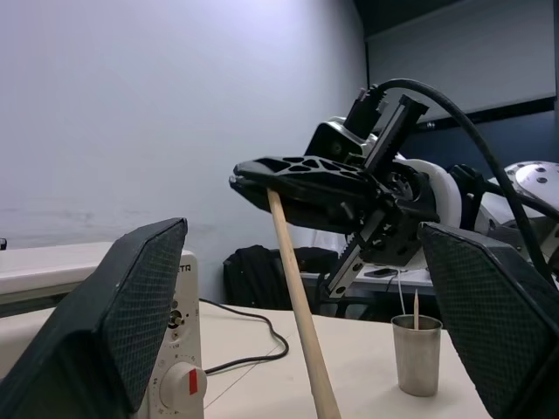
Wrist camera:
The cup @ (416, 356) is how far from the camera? The camera is 41cm from the cup @ (416, 356).
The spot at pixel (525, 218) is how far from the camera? The camera is 17cm from the spot at pixel (525, 218).
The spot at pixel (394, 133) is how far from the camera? The camera is 19cm from the spot at pixel (394, 133).
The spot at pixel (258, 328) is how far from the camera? The camera is 67cm from the spot at pixel (258, 328).
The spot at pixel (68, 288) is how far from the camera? The camera is 22cm from the spot at pixel (68, 288).
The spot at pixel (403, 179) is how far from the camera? The camera is 21cm from the spot at pixel (403, 179).
